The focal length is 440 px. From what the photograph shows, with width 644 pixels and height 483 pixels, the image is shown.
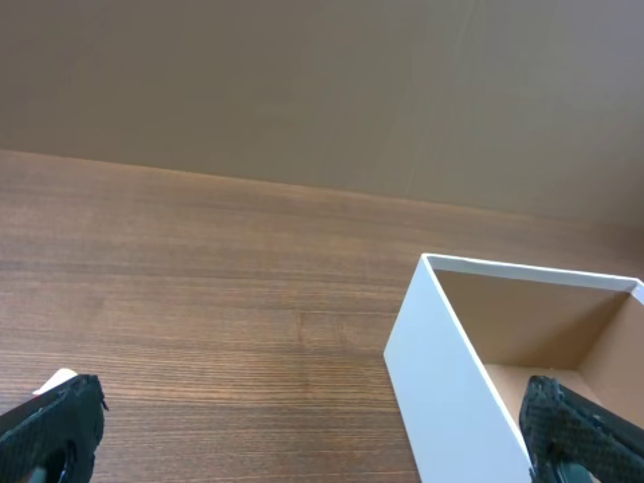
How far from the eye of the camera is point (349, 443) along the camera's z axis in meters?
0.285

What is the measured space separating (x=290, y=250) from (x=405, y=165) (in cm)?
25.0

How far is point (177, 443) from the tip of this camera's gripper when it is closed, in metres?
0.206

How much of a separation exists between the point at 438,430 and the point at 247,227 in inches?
12.47

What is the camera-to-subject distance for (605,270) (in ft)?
1.938

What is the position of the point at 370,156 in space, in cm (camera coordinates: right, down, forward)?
(6.9, -12.1, 61.8)

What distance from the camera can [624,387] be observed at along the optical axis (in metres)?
0.340

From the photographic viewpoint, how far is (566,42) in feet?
1.855

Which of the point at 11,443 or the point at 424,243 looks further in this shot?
the point at 424,243

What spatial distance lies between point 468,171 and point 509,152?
6.3 cm

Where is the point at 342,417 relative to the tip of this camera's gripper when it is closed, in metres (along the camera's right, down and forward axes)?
(0.017, 0.088, 0.206)

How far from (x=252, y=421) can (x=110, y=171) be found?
0.411 m

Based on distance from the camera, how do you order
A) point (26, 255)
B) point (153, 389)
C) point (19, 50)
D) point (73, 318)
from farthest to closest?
1. point (19, 50)
2. point (26, 255)
3. point (73, 318)
4. point (153, 389)

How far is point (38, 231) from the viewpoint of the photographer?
0.416m

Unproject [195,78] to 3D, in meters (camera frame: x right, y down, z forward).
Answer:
(-0.157, -0.201, 0.534)

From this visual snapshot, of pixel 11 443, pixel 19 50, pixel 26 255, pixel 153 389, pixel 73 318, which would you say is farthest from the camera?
pixel 19 50

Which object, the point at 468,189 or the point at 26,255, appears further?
the point at 468,189

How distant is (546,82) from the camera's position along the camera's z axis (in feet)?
1.942

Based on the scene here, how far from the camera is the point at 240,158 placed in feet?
1.959

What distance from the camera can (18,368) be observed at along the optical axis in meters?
0.282

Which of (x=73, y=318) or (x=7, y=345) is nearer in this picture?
(x=7, y=345)

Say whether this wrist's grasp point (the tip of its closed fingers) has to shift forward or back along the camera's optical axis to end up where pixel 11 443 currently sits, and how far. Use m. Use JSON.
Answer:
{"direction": "back", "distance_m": 0.028}

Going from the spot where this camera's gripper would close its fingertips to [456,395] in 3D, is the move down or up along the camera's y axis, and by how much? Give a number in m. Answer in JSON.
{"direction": "down", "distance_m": 0.049}

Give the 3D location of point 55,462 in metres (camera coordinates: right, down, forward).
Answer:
(-0.051, 0.042, 0.081)

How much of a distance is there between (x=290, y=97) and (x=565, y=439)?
21.14 inches

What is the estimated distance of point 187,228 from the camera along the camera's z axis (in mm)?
474

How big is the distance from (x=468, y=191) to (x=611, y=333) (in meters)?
0.347
